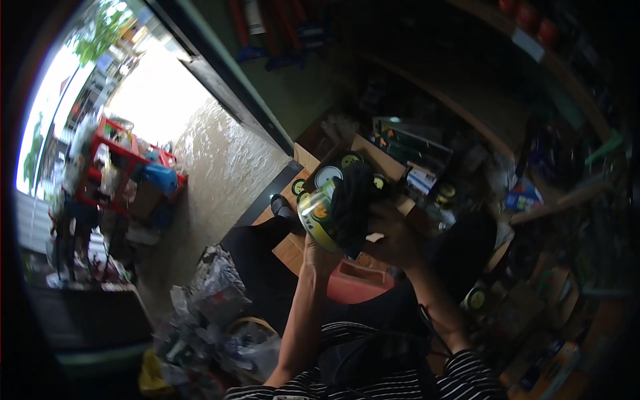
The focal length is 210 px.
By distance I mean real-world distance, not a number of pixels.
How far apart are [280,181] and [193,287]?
902 mm

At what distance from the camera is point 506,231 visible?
0.686m

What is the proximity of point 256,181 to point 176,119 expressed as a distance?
145.3 cm

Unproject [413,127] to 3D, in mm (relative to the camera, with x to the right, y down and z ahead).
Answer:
(353, -335, 782)

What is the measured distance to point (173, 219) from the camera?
49.04 inches

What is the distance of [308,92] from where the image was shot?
0.783m

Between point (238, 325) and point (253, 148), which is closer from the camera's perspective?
point (238, 325)

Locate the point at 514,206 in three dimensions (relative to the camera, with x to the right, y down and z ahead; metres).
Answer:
(0.836, 0.006, 0.655)

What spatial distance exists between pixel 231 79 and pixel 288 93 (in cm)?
25.1

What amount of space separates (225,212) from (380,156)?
1051mm

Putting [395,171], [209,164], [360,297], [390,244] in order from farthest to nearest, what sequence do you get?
[209,164]
[395,171]
[360,297]
[390,244]

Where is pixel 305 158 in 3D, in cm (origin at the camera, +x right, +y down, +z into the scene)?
(-12.1, -22.4, 96.5)

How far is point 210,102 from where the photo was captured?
1616 millimetres

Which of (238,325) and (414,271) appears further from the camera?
(238,325)

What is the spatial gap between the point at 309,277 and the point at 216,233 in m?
1.135

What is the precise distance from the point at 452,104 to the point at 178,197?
5.787ft

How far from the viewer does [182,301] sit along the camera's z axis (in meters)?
0.827

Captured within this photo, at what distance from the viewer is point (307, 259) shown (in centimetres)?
36.8

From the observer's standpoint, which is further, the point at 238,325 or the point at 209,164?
the point at 209,164

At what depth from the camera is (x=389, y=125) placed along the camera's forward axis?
2.410ft

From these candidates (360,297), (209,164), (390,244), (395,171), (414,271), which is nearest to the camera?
(390,244)

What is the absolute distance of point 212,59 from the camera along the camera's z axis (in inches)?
17.82

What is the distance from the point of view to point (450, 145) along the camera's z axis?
2.476 feet
